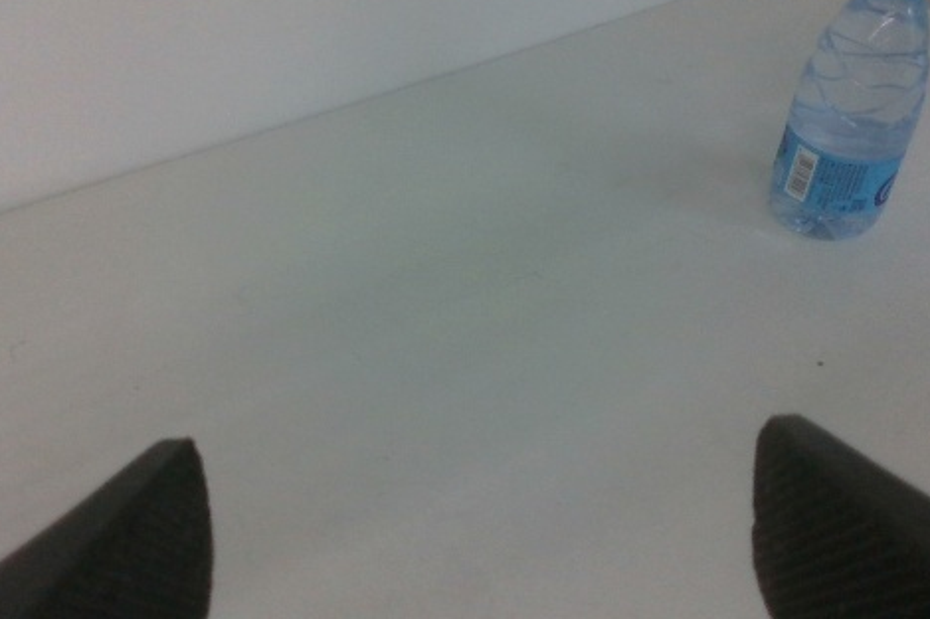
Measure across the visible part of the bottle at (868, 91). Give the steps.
Physical span ≈ 6.4 cm
Edges: (804, 68), (921, 110)
Span in the image = sqrt((921 - 804)^2 + (110 - 68)^2) = 124 px
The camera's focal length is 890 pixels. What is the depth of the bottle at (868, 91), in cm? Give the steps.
Distance = focal length * physical span / span in the image = 890 * 6.4 / 124 = 45.9 cm
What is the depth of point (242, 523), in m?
0.394
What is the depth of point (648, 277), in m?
0.506
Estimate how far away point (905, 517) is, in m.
0.089
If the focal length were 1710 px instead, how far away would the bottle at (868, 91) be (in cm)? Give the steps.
Distance = focal length * physical span / span in the image = 1710 * 6.4 / 124 = 88.3 cm
